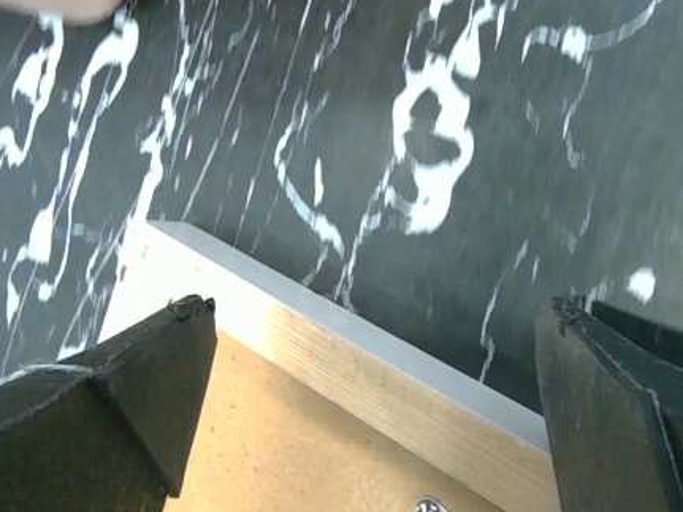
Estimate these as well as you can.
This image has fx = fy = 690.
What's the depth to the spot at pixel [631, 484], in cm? 8.6 cm
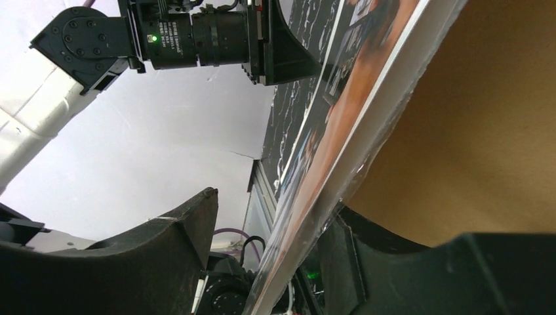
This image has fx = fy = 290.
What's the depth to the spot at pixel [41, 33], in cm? 25.6 cm
